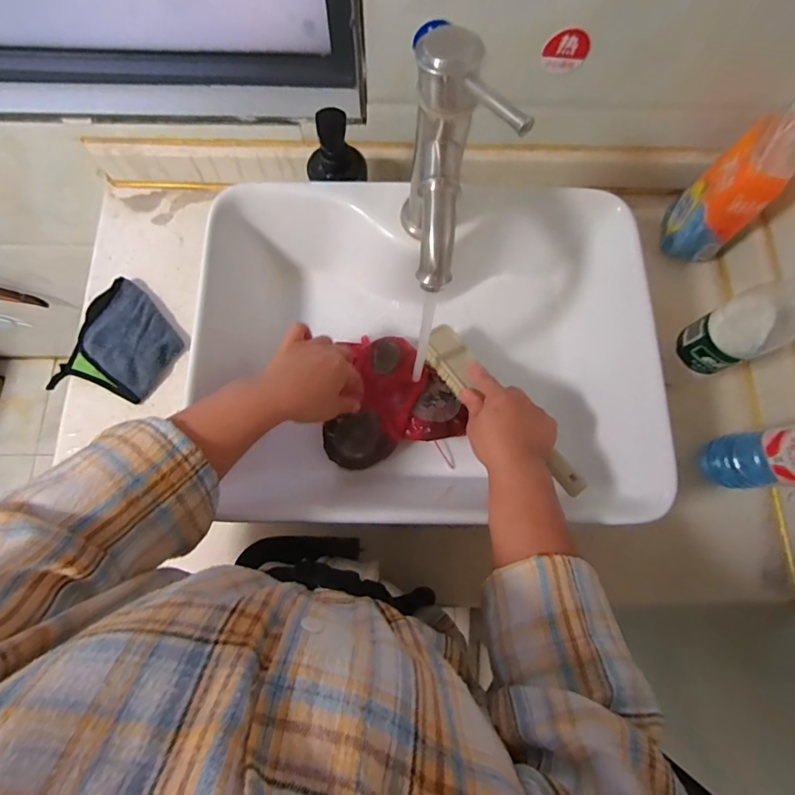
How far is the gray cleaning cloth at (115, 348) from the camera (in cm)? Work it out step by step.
Opposite edges: (46, 389), (183, 341)
Actual size ≈ 17.5 cm
Size in the image = √((183 − 46)² + (389 − 341)²) = 145 px
Focal length ≈ 440 px
Distance = focal length × actual size ÷ size in the image = 440 × 17.5 ÷ 145 = 53.1 cm
